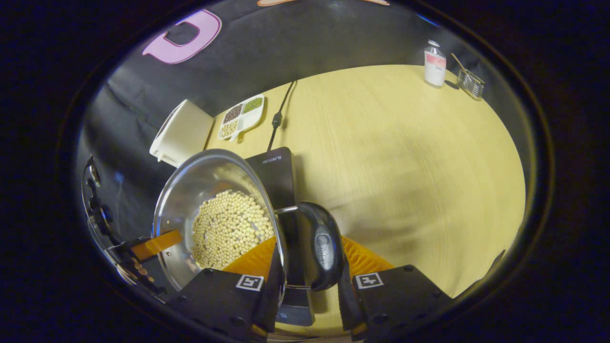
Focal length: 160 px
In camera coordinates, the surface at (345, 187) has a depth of 23 centimetres.
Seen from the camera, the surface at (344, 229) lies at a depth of 21 centimetres.
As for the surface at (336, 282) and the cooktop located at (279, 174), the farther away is the cooktop located at (279, 174).
